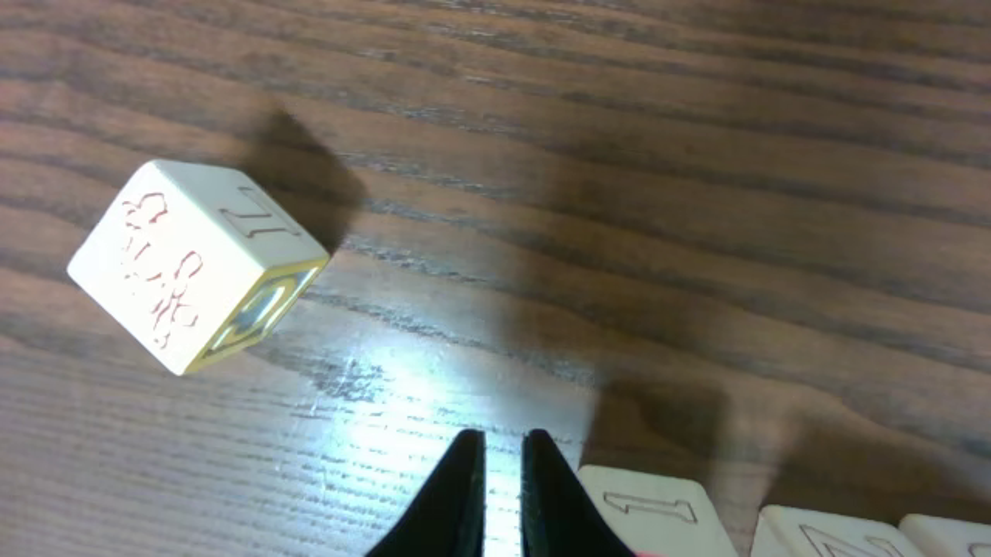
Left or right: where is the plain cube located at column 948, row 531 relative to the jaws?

right

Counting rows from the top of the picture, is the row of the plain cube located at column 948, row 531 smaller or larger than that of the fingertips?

larger

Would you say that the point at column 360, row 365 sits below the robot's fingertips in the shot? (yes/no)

no

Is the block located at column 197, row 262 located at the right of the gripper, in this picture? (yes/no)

no

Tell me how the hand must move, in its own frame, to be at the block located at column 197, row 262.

left: 5.4 cm, then up: 3.5 cm, then forward: 1.3 cm

